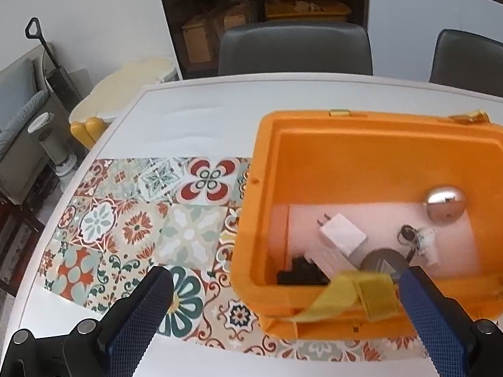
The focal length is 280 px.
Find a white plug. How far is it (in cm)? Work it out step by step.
Pixel: (343, 236)
Edges: (328, 220), (357, 248)
Span in the image = sqrt((357 - 328)^2 + (248 - 220)^2) = 40 px
True span: about 4.6 cm
Depth = focal length * true span / span in the image = 280 * 4.6 / 40 = 32.2 cm
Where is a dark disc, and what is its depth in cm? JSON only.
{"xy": [384, 263], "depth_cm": 27.2}
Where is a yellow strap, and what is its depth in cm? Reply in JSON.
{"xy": [352, 297], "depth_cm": 15.0}
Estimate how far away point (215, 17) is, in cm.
108.2
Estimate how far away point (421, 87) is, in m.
0.576
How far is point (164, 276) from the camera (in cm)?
10.0
